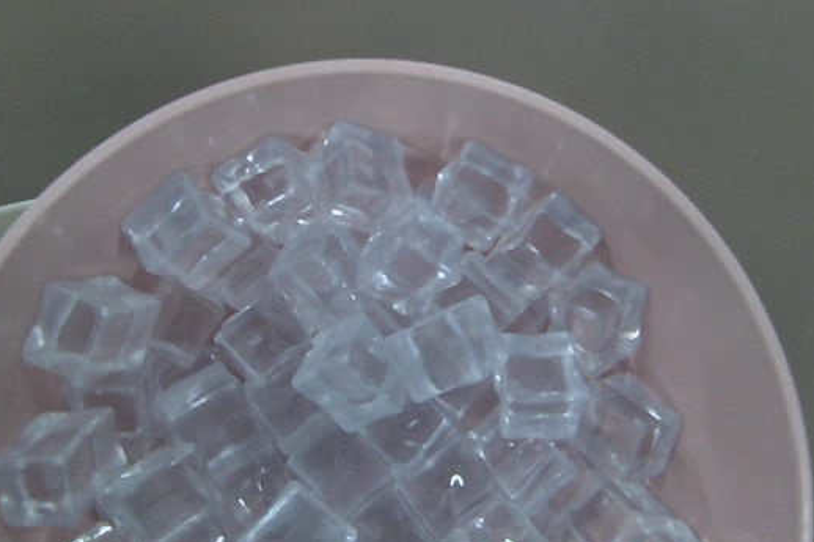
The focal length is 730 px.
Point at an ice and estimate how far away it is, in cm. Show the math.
Position in the image: (379, 352)
Endpoints: (323, 331), (369, 423)
Span in pixels = sqrt((369 - 323)^2 + (423 - 331)^2) = 103 px
Real span ≈ 2.9 cm
Depth = focal length * real span / span in pixels = 730 * 2.9 / 103 = 20.6 cm
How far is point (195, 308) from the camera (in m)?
0.206
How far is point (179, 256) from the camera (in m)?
0.198
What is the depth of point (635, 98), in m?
0.289
